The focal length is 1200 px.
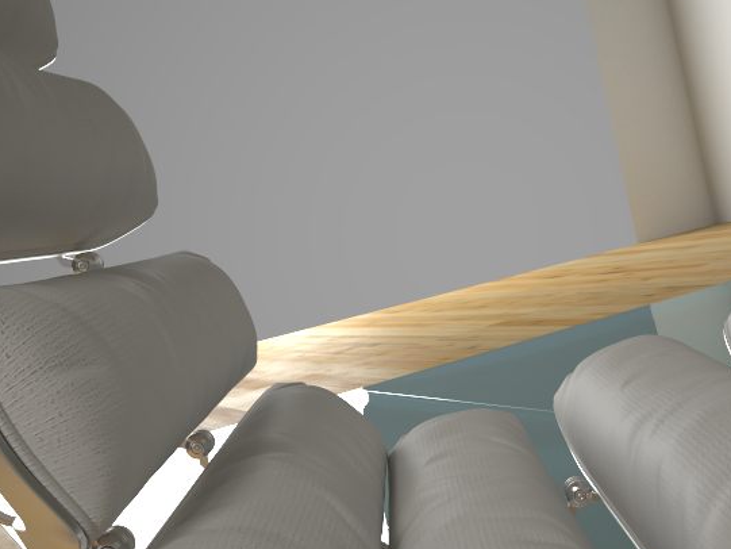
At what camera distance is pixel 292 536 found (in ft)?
1.89

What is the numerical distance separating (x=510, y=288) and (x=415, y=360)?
6.97ft

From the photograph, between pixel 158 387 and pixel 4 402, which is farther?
pixel 158 387

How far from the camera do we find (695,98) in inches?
297

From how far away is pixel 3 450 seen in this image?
0.50m

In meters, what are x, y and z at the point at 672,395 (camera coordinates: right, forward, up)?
(0.19, 0.73, -0.07)

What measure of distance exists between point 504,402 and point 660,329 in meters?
0.84

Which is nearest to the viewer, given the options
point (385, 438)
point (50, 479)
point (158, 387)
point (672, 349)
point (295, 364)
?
point (50, 479)

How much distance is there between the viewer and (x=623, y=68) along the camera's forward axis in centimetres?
740

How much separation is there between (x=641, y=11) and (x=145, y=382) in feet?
24.1

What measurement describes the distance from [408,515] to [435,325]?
4.45 meters

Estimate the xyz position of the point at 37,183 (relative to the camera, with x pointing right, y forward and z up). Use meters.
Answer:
(-0.18, 0.68, 0.05)

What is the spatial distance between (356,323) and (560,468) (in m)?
4.00

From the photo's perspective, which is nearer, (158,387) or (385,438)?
(158,387)

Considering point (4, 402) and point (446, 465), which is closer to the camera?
point (4, 402)

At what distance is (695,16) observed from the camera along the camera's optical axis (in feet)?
24.2

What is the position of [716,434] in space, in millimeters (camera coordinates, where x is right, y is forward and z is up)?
(181, 612, -83)

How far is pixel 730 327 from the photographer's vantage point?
3.38 ft

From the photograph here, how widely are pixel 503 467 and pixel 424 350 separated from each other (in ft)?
11.8

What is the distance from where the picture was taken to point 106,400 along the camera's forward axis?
0.54m

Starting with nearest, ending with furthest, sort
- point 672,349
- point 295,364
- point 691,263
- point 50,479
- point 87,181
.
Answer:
1. point 50,479
2. point 87,181
3. point 672,349
4. point 295,364
5. point 691,263

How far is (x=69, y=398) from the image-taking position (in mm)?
523

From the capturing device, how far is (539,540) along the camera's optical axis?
1.97 feet
